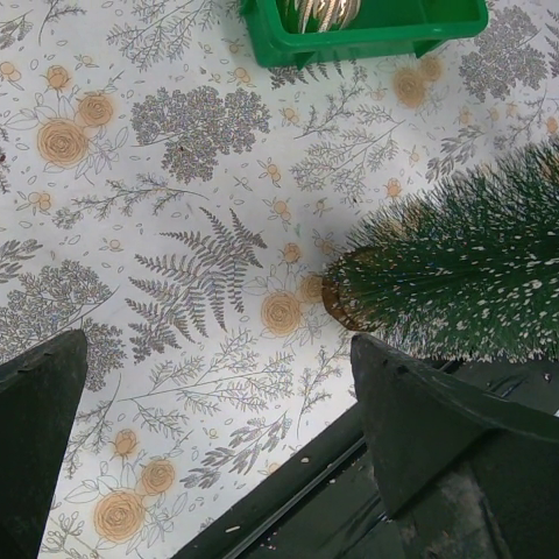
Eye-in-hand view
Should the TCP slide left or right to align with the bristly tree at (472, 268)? Going by the photo, right.
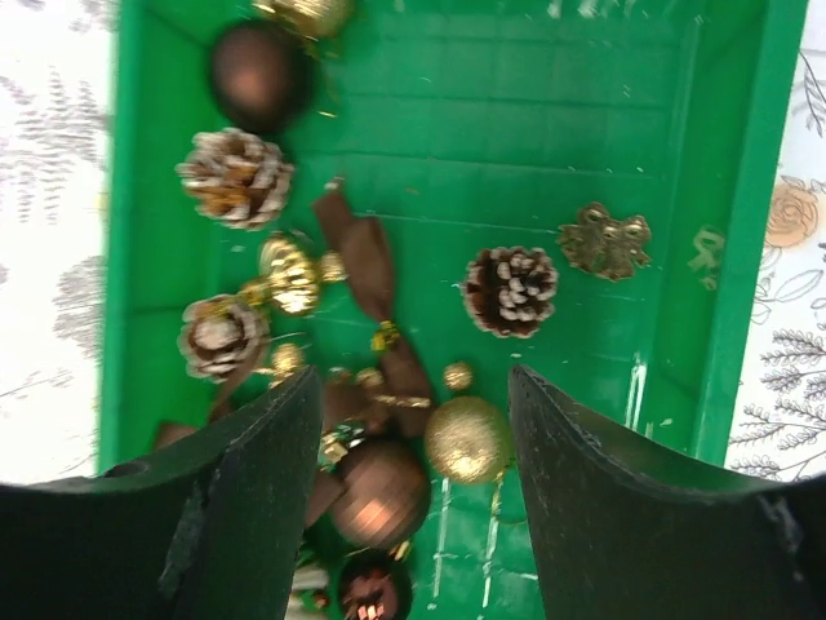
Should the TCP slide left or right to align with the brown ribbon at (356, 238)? Going by the photo, left.
